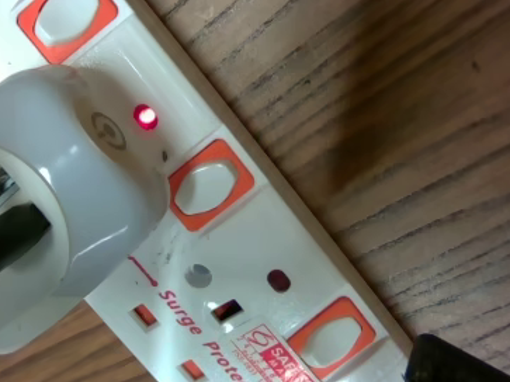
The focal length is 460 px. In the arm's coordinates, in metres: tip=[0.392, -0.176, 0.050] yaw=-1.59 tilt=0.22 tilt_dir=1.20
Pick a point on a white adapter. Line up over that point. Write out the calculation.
White adapter: at (13, 155)
Where the gripper would land: (213, 278)
Offset right in the picture ≈ -0.035 m
Offset up in the picture ≈ 0.041 m
Picture right, in the arm's axes = (cos(yaw), sin(yaw)) = (cos(-1.59), sin(-1.59)) = (-0.019, -1.000)
Picture up, in the arm's axes = (-sin(yaw), cos(yaw)) = (1.000, -0.019)
Move = offset right × picture right + offset up × picture up = -0.035 × (-0.019, -1.000) + 0.041 × (1.000, -0.019) = (0.042, 0.034) m
Goal = tip + move = (0.392, -0.176) + (0.042, 0.034) = (0.434, -0.142) m
Distance to move = √(0.042² + 0.034²) = 0.054 m
Lined up before moving (within 0.02 m)? 0.054 ≥ 0.02, so no
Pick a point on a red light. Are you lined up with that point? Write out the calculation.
Red light: at (144, 114)
Where the gripper would land: (213, 278)
Offset right in the picture ≈ -0.019 m
Offset up in the picture ≈ 0.044 m
Picture right, in the arm's axes = (cos(yaw), sin(yaw)) = (cos(-1.59), sin(-1.59)) = (-0.019, -1.000)
Picture up, in the arm's axes = (-sin(yaw), cos(yaw)) = (1.000, -0.019)
Move = offset right × picture right + offset up × picture up = -0.019 × (-0.019, -1.000) + 0.044 × (1.000, -0.019) = (0.044, 0.018) m
Goal = tip + move = (0.392, -0.176) + (0.044, 0.018) = (0.436, -0.158) m
Distance to move = √(0.044² + 0.018²) = 0.048 m
Lined up (within 0.02 m)? 0.048 ≥ 0.02, so no
